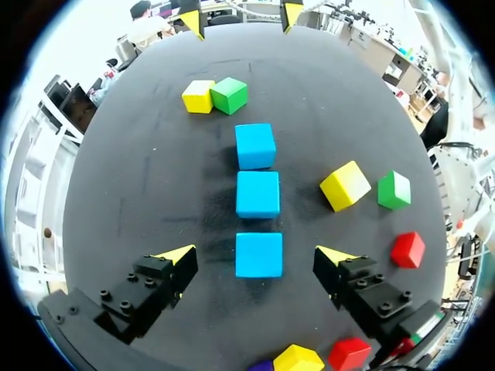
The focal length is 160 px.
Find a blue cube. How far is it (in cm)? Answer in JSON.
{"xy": [257, 150], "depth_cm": 12.4}
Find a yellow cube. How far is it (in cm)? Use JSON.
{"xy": [346, 185], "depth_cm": 11.5}
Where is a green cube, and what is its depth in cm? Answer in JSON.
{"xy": [229, 93], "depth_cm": 14.7}
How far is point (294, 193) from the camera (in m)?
0.144
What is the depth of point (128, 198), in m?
0.138
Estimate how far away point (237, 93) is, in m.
0.151
